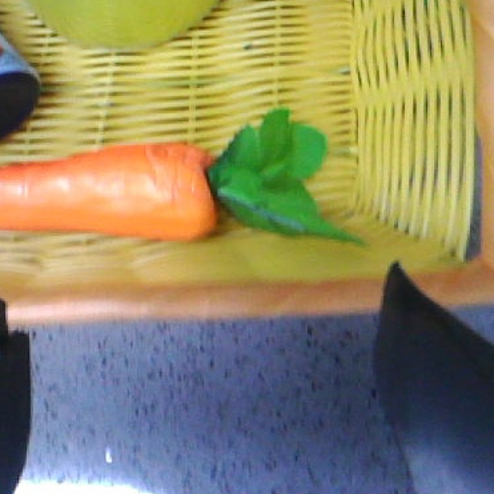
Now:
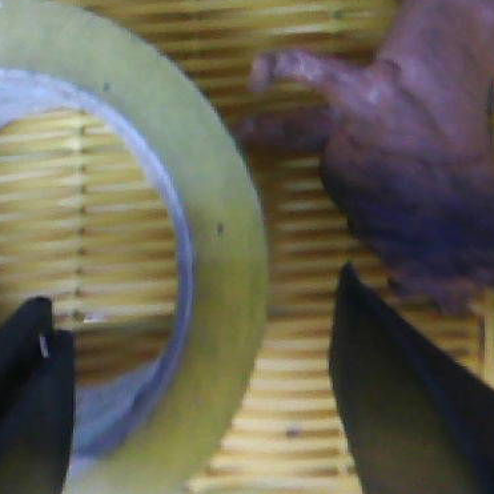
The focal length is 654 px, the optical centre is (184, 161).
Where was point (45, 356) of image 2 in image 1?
on the gripper
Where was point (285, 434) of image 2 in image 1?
[244, 48]
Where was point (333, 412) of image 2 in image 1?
[272, 37]
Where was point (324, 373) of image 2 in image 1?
[267, 18]
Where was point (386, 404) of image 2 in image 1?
on the gripper
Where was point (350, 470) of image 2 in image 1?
[282, 66]
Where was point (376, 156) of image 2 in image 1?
out of view
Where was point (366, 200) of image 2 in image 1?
out of view
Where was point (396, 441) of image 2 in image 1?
on the gripper
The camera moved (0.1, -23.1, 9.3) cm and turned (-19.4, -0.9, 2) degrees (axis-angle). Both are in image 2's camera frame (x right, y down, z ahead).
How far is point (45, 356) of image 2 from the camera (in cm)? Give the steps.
Same point in image 1: it moves with the camera, so can't triangulate
Estimated depth ≈ 9.9 cm
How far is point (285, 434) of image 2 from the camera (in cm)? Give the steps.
Same point in image 1: (244, 48)
Lens distortion: small
With the camera's turn undone = (244, 48) rotated by (19.4, 0.9, -2) degrees = (254, -208)
Parallax in y = -208 - 434 = -642 px
Pixels from centre = -208 - 161 = -369 px
Depth = (focal length × move down - pixels from centre × move ahead) / parallax = (654 × (-23.1) - (-369) × 9.3) / (-642) = (-15107.4 - (-3431.7)) / (-642) = -11675.7 / (-642) = 18.2 cm
